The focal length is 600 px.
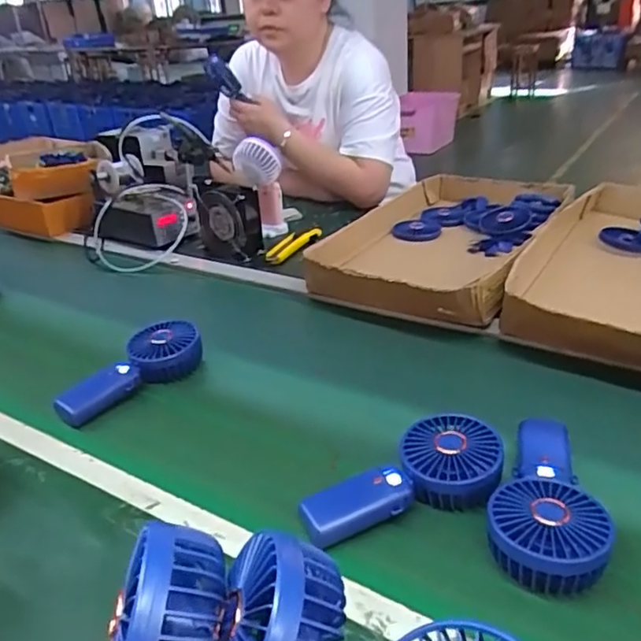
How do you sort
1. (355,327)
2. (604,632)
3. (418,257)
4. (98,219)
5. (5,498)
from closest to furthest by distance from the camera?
(604,632)
(5,498)
(355,327)
(418,257)
(98,219)

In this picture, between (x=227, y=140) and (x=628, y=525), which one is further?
(x=227, y=140)

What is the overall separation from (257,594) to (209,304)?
0.67 m

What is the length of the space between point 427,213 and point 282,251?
0.983 feet

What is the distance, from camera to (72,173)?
1146mm

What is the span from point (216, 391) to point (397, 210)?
57.9cm

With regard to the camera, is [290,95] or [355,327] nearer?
[355,327]

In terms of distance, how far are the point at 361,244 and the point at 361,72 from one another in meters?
0.41

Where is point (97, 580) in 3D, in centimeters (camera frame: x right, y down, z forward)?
(-17.2, 20.1, 46.2)

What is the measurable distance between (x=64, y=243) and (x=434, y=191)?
0.73 meters

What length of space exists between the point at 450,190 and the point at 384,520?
2.790 feet

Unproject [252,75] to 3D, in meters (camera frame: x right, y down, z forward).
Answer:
(-0.161, -0.577, 1.413)

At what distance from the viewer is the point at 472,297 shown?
2.424 ft

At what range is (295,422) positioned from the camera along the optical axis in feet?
2.07

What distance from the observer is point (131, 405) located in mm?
679

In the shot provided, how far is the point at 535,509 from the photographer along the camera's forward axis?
0.45 meters

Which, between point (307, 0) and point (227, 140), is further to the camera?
point (227, 140)

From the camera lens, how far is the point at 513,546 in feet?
1.40

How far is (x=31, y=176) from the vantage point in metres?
1.14

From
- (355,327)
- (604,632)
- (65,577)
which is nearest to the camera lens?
(604,632)

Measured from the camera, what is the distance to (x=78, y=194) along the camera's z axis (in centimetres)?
117.4

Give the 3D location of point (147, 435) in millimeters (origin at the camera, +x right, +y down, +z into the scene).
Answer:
(-183, 122, 633)

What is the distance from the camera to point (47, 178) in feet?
3.80
